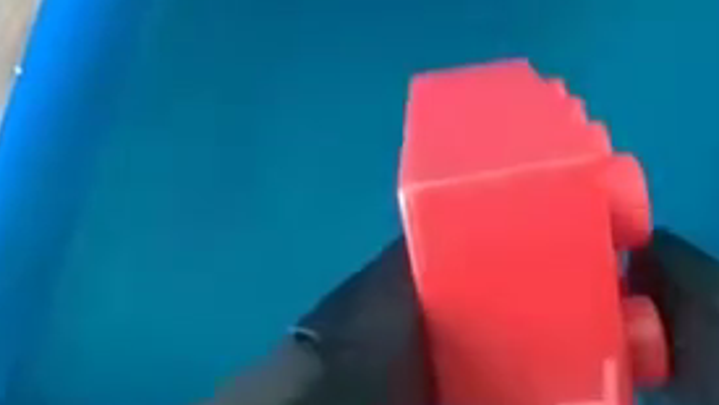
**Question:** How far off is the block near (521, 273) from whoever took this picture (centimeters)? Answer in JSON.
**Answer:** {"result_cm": 8.3}

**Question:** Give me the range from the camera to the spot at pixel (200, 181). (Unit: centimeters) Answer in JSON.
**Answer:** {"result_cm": 21.2}

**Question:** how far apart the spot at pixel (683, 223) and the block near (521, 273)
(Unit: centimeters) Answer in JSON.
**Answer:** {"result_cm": 15.8}

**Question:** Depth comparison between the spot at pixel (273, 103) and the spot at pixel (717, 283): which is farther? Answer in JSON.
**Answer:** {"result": "spot at pixel (273, 103)"}

